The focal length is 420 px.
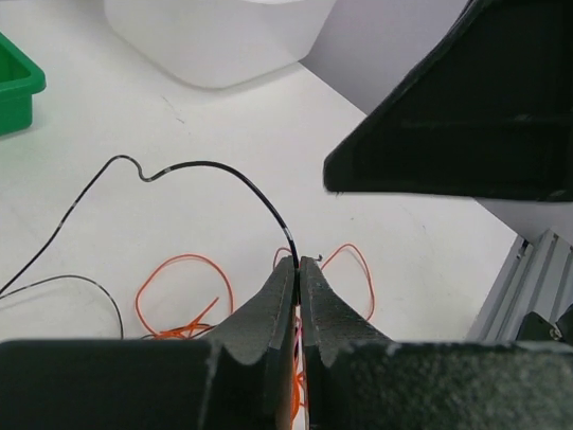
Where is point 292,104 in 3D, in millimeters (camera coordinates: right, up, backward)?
(5, 165, -627)

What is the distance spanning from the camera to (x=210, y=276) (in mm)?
378

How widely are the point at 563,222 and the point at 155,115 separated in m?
0.614

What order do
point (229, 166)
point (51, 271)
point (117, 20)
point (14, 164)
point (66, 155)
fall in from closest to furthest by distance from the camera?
1. point (51, 271)
2. point (14, 164)
3. point (66, 155)
4. point (229, 166)
5. point (117, 20)

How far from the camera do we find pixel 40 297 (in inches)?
12.56

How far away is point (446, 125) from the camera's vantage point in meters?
0.127

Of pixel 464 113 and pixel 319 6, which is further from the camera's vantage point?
pixel 319 6

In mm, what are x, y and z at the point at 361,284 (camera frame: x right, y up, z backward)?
(75, -73, -429)

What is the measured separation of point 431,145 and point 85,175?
0.373 meters

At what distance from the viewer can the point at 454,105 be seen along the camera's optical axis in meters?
0.124

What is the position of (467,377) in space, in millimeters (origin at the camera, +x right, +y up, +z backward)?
(13, -12, -30)

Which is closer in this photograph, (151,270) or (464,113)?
(464,113)

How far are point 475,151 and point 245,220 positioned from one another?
1.077 ft

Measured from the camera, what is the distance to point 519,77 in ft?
0.378

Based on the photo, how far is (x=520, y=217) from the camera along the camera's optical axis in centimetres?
66.4

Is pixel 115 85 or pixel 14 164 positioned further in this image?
pixel 115 85

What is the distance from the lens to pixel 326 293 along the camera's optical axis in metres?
0.106

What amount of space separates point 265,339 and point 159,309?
0.289 meters

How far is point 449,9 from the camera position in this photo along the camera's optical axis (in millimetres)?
605

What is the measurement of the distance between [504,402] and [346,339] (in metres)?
0.049

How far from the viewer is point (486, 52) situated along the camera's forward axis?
116 mm

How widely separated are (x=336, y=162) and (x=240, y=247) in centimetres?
27.7

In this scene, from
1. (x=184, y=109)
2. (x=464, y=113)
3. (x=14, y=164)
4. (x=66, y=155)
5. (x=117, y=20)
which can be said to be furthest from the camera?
(x=117, y=20)
